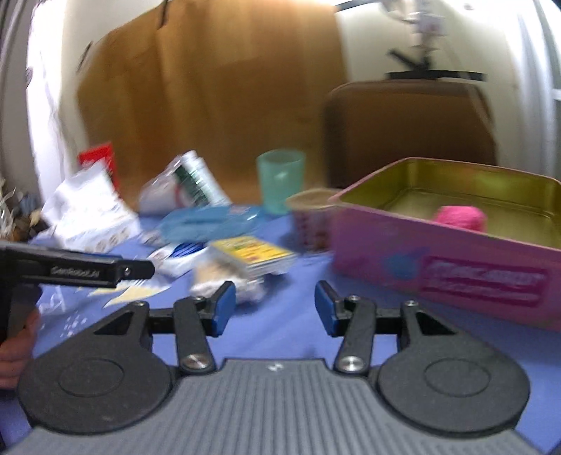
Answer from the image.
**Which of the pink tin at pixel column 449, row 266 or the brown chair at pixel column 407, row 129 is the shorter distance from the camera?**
the pink tin

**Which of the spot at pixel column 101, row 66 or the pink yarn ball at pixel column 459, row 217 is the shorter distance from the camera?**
the pink yarn ball at pixel column 459, row 217

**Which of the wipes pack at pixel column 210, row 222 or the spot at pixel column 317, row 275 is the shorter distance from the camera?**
the spot at pixel column 317, row 275

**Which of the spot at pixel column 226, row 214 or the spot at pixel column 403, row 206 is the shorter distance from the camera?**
the spot at pixel column 226, row 214

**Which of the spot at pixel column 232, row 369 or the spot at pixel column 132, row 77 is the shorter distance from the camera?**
the spot at pixel column 232, row 369

